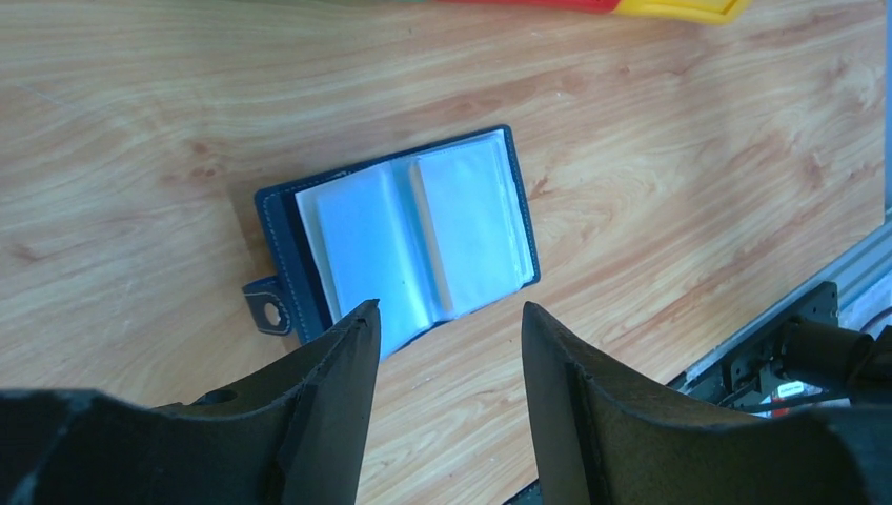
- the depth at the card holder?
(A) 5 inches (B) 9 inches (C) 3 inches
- B
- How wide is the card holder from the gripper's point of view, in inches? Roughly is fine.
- 4 inches
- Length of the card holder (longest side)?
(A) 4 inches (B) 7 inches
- B
